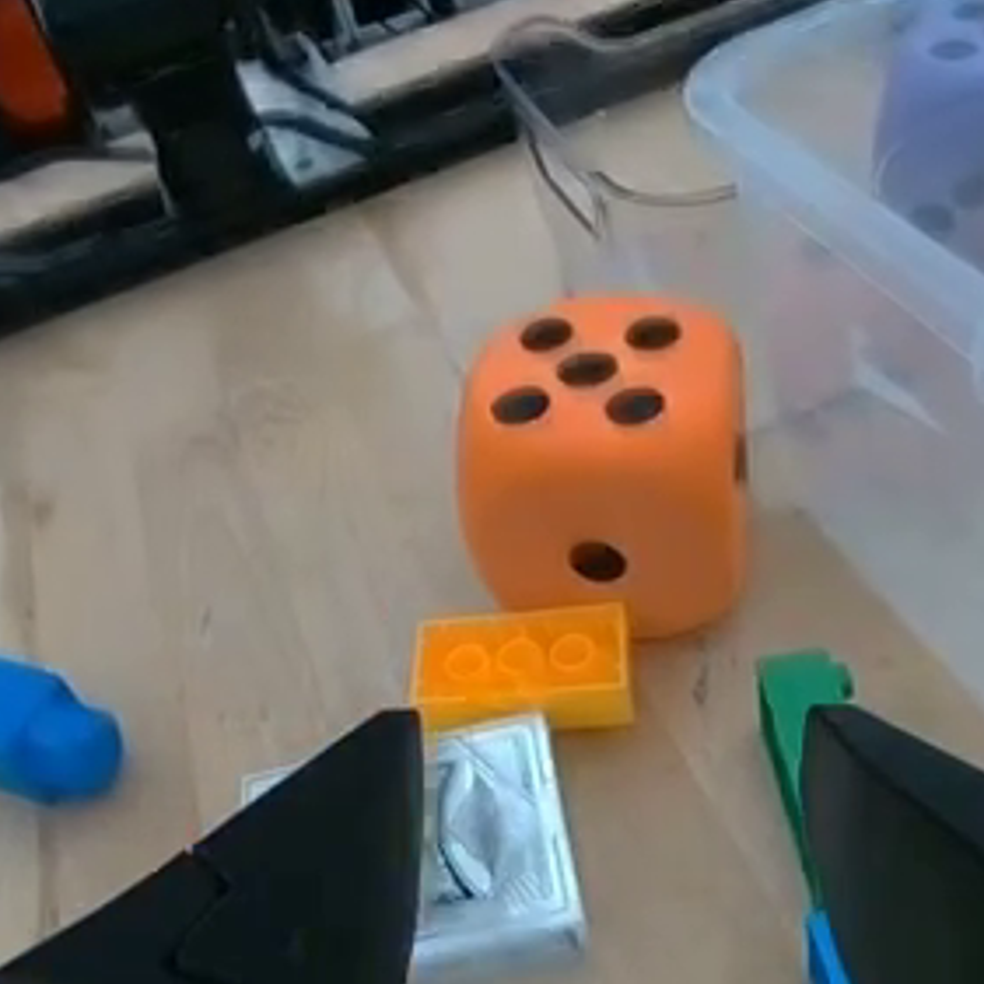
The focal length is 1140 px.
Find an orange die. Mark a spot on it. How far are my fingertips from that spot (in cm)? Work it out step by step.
Where the fingertips would meet: pixel (609, 751), depth ≈ 10.9 cm
Orange die: pixel (597, 460), depth ≈ 30.7 cm
Ahead = object depth − fingertip depth = 30.7 − 10.9 = 19.8 cm
Right of the fingertips ≈ 1.6 cm
Down from the fingertips ≈ -4.5 cm
Total distance = √(ahead² + right² + down²) = √(19.8² + 1.6² + (-4.5)²) = 20.4 cm
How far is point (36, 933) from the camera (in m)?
0.332
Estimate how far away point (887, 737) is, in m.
0.096
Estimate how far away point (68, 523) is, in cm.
46.1
